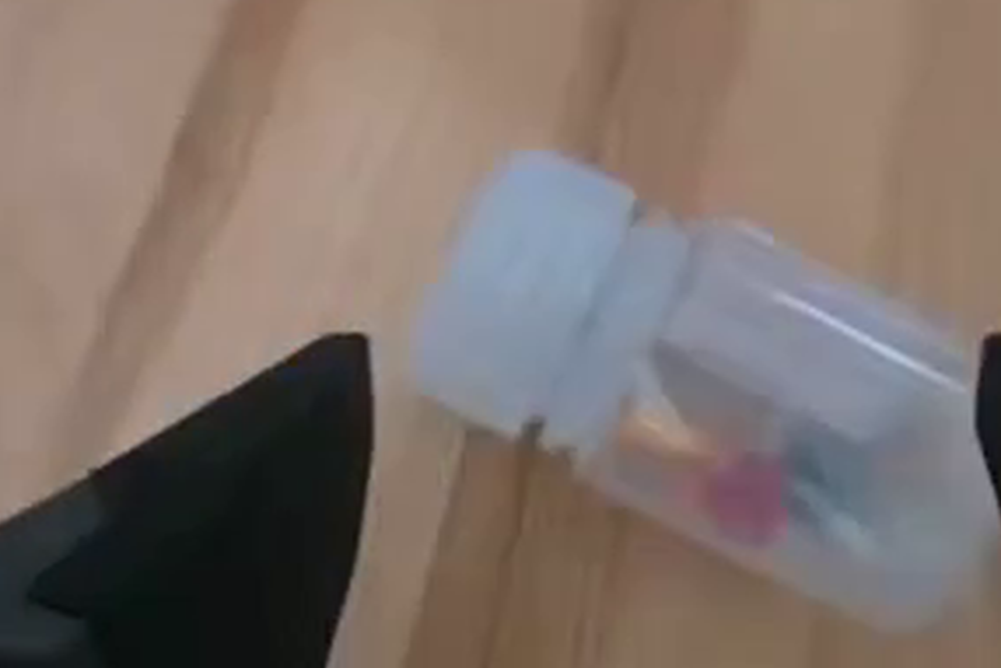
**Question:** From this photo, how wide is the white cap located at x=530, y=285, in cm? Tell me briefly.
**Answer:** The true width of the white cap located at x=530, y=285 is 1.9 centimetres.

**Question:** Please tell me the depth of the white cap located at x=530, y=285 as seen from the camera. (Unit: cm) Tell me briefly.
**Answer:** From the viewpoint of this photo, the white cap located at x=530, y=285 is 13.7 centimetres away.

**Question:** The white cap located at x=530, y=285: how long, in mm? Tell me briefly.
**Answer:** The overall length of the white cap located at x=530, y=285 works out to 34 millimetres.

